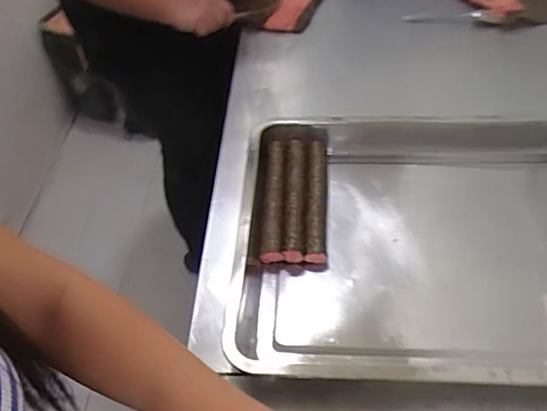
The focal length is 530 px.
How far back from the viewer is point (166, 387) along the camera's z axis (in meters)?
0.413

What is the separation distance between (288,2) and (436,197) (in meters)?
0.567

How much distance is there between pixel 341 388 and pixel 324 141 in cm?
35.9

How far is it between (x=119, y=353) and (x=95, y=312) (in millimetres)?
37

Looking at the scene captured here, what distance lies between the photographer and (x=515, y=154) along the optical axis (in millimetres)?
736

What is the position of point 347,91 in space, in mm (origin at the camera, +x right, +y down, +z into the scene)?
(152, -235, 1094)

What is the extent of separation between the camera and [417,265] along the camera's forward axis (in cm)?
64.3

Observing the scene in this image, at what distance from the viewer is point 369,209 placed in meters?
0.700

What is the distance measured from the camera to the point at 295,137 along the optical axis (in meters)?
0.766

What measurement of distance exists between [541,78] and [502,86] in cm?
7.1

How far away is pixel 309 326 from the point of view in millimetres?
608

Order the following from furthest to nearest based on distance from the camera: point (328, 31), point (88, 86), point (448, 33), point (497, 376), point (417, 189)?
point (88, 86) > point (328, 31) > point (448, 33) > point (417, 189) > point (497, 376)

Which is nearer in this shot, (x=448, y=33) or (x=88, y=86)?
(x=448, y=33)

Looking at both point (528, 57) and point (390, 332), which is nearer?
point (390, 332)

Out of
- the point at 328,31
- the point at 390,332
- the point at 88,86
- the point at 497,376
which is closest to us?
the point at 497,376

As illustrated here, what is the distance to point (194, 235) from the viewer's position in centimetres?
145.6

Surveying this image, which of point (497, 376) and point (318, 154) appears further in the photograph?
point (318, 154)

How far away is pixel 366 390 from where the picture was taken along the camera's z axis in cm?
55.1

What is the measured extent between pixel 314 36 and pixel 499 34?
0.367 m

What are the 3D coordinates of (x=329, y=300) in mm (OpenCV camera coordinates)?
(65, 110, 619)

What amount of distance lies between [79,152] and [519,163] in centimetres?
177.7

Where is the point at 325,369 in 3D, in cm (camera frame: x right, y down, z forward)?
(5.0, 15.8, 51.5)

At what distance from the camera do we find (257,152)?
75.9 cm
